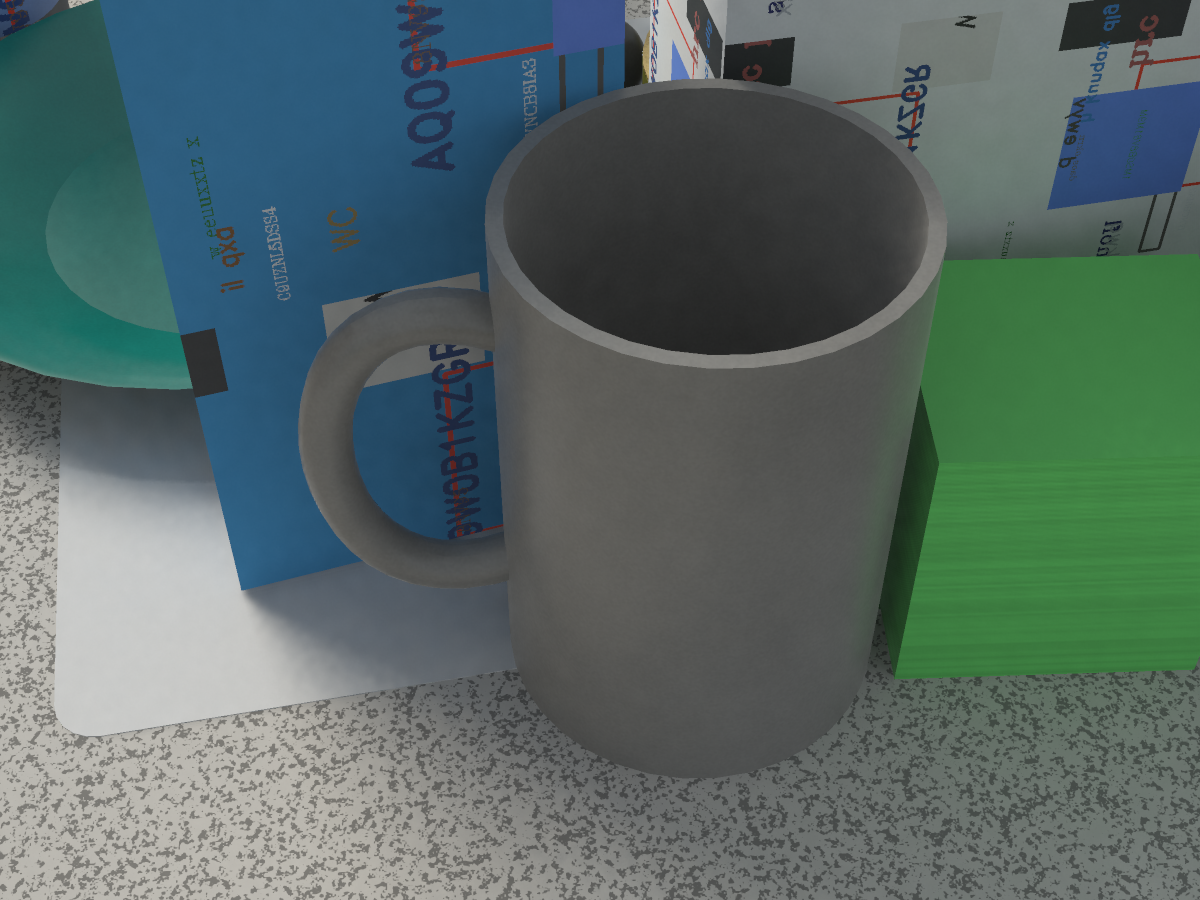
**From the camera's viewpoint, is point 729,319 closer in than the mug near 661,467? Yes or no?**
no

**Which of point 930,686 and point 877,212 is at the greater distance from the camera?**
point 930,686

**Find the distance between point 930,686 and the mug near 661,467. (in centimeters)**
10.9 cm

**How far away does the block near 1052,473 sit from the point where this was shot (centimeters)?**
31.2 cm

